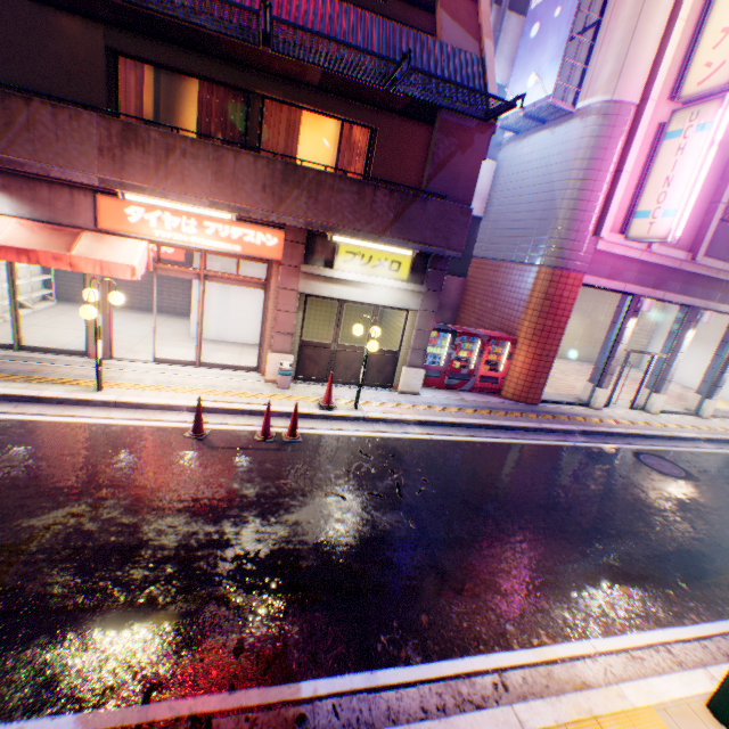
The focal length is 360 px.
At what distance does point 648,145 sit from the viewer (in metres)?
10.5

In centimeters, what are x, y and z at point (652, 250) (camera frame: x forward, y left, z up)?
(1129, -891, 355)

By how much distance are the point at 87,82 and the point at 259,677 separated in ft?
35.6

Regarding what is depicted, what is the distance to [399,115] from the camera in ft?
29.8

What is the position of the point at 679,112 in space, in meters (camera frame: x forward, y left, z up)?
(9.68, -8.36, 6.70)

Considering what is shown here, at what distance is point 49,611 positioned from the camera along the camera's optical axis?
151 inches

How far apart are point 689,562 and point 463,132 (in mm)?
9778

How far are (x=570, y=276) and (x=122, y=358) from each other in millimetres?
13236

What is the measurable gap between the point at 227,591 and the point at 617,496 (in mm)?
8332

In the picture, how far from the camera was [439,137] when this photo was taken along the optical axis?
27.5 ft

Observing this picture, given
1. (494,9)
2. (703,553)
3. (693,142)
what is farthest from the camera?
(494,9)

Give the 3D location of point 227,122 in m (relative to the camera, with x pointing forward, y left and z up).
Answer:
(8.64, 3.25, 5.74)

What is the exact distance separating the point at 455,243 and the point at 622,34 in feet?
24.2

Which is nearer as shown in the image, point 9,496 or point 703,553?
point 9,496

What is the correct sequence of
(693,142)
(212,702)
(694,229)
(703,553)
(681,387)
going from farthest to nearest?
1. (681,387)
2. (694,229)
3. (693,142)
4. (703,553)
5. (212,702)

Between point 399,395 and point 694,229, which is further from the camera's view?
point 694,229

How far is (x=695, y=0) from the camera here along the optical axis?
9.43m

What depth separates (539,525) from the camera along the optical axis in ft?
22.0

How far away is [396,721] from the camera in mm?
3459

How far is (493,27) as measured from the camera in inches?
510

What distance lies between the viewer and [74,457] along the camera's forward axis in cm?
613

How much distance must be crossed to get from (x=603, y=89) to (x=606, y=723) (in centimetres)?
1361
